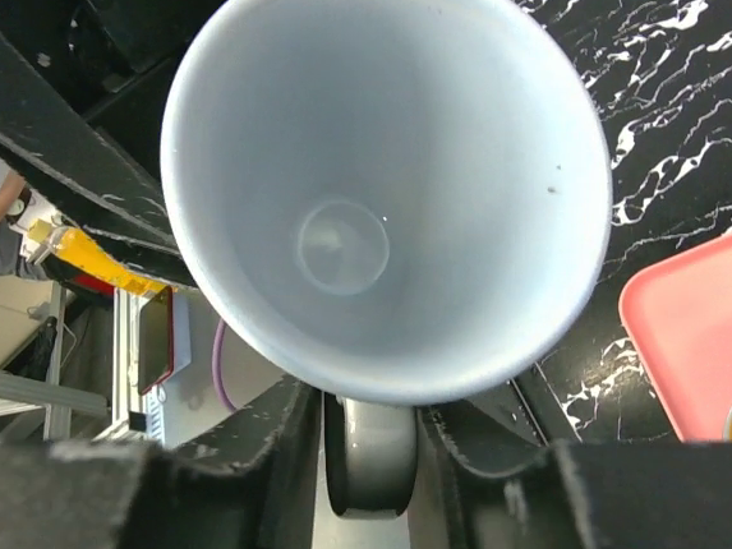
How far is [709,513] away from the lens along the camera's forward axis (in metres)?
0.03

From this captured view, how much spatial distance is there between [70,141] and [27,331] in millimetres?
3150

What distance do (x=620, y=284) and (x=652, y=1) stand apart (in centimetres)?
30.8

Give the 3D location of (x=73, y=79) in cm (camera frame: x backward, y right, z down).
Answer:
(-15.7, -9.2, -6.1)

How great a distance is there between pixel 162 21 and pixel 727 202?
0.42 meters

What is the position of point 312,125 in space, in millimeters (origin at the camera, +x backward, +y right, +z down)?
(-113, -12, -33)

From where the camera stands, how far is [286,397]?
0.10 m

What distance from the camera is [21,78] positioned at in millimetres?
123

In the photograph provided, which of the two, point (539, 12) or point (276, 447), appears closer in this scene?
point (276, 447)

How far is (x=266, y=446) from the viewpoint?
7.5cm

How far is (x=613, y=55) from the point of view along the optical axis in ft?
1.67

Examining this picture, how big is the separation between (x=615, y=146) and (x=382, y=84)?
1.422ft

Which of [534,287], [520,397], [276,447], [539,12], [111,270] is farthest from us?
[111,270]

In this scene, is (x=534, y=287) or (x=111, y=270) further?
(x=111, y=270)

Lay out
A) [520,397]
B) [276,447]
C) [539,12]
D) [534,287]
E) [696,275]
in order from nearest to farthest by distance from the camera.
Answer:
[276,447], [534,287], [696,275], [520,397], [539,12]

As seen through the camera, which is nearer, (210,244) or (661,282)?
(210,244)

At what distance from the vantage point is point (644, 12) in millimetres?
509

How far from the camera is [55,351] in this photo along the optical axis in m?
2.34

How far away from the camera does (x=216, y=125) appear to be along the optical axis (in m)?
0.09

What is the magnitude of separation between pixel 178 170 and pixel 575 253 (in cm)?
7.2

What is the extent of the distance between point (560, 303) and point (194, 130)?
0.07m

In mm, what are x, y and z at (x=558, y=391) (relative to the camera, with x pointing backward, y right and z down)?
(-410, 160, 97)

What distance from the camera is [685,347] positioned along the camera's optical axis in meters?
0.37
